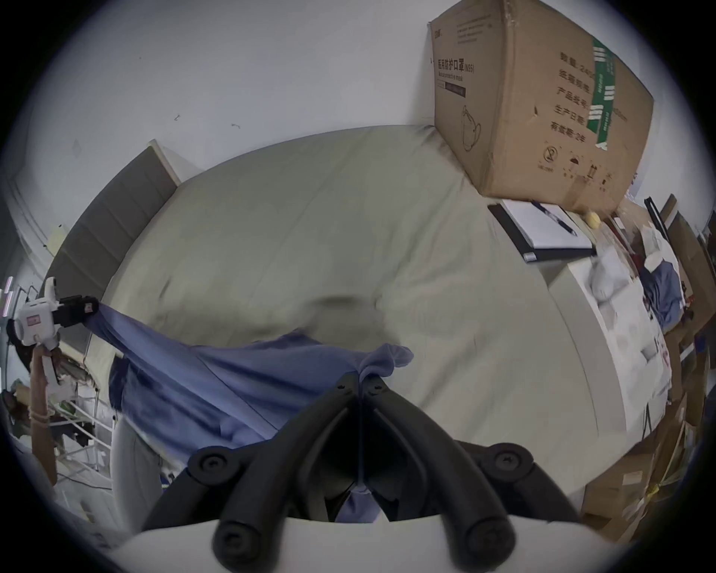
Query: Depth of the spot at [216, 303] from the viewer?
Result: Approximately 33 centimeters
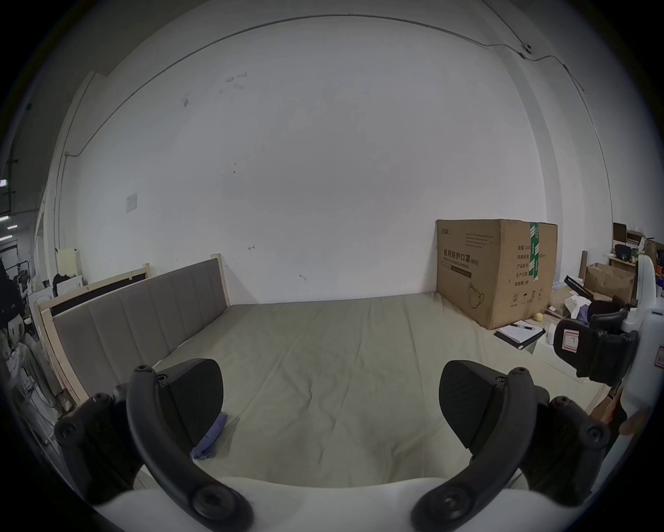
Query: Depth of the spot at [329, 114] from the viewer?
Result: Approximately 106 centimeters
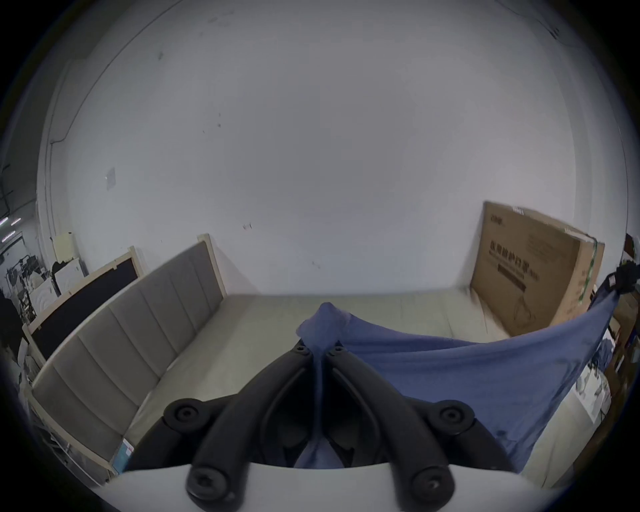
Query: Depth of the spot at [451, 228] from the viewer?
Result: Approximately 81 centimeters
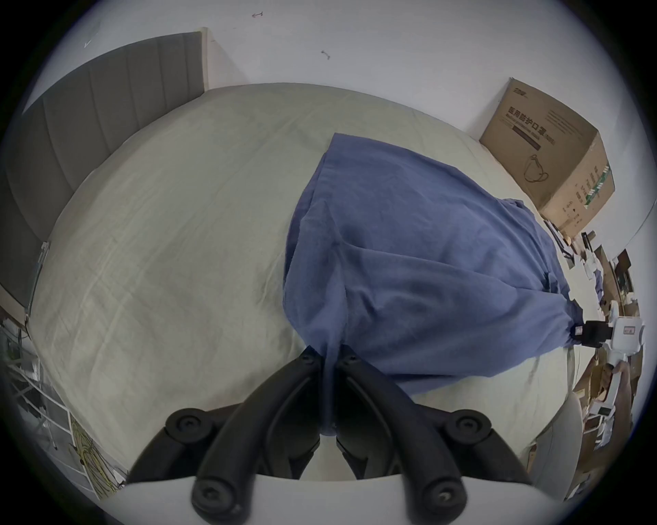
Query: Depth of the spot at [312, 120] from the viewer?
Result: Approximately 33 centimeters
